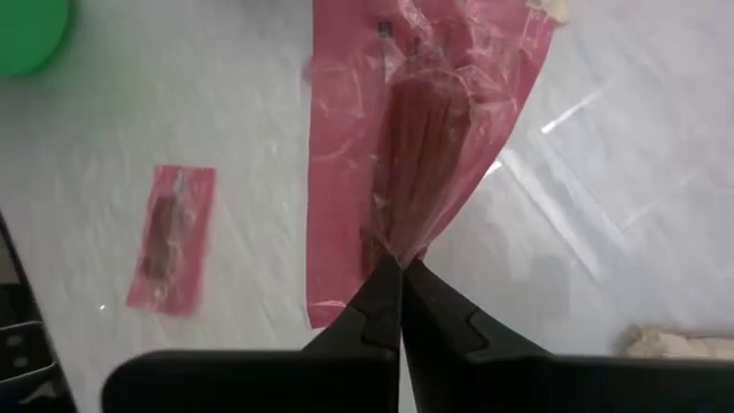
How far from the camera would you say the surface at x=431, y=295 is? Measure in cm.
It's about 8.0 cm away.
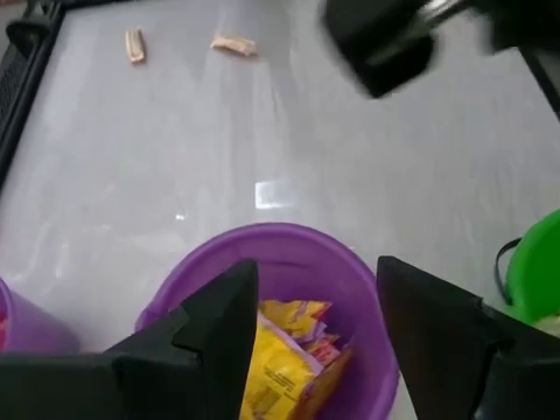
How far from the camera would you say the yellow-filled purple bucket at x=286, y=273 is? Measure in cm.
It's about 31.3 cm away.
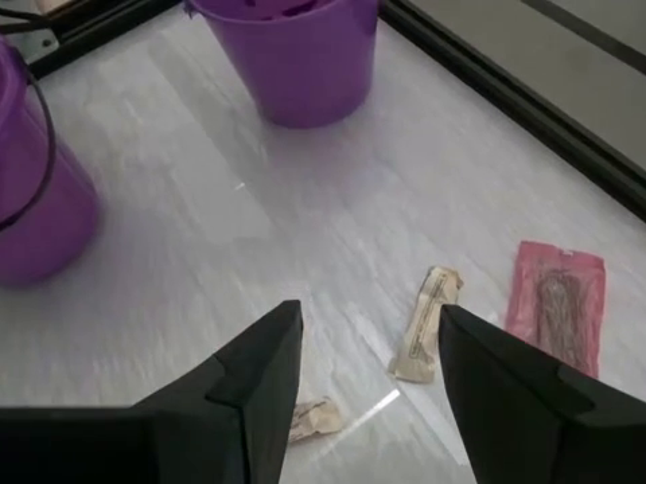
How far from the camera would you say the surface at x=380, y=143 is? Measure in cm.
It's about 36.3 cm away.
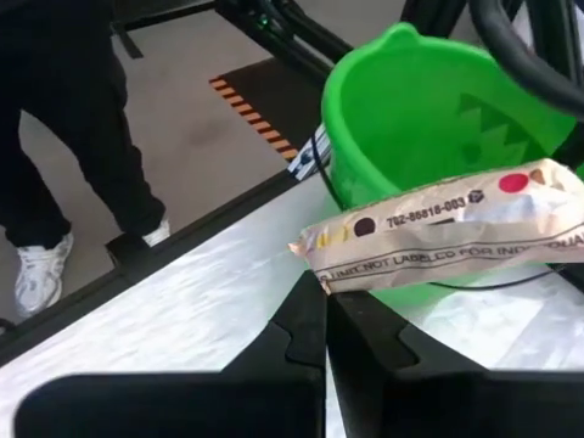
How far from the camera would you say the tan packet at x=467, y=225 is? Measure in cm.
It's about 8.5 cm away.
